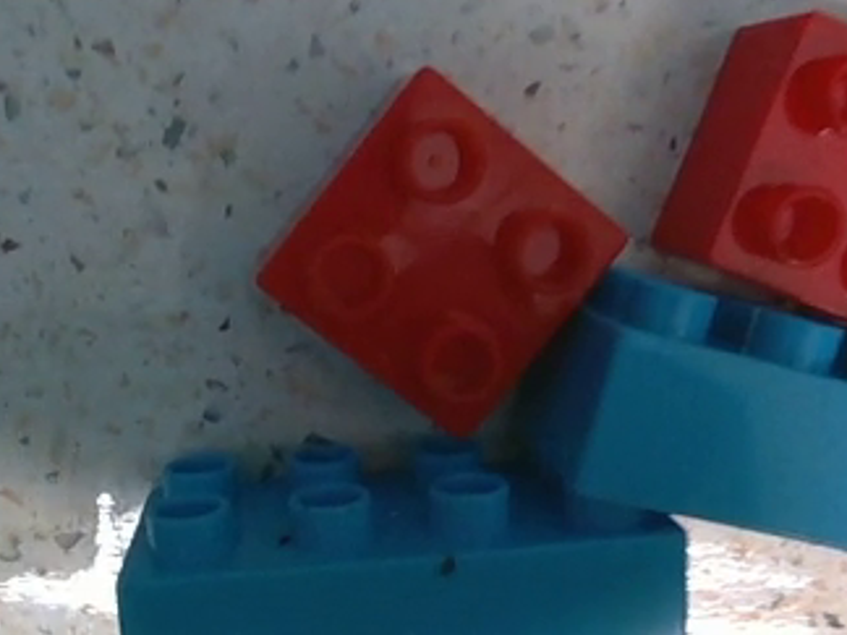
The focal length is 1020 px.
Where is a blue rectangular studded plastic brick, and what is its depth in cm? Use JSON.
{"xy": [398, 597], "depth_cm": 11.1}
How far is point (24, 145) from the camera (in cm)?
12.7
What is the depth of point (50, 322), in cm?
13.2
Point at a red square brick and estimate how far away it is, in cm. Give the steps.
Position in the image: (443, 252)
Endpoints: (358, 361), (527, 149)
Apparent size = sqrt((527 - 358)**2 + (361 - 149)**2) = 271 px
True size ~ 3.1 cm
Depth = focal length * true size / apparent size = 1020 * 3.1 / 271 = 11.7 cm
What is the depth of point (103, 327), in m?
0.133
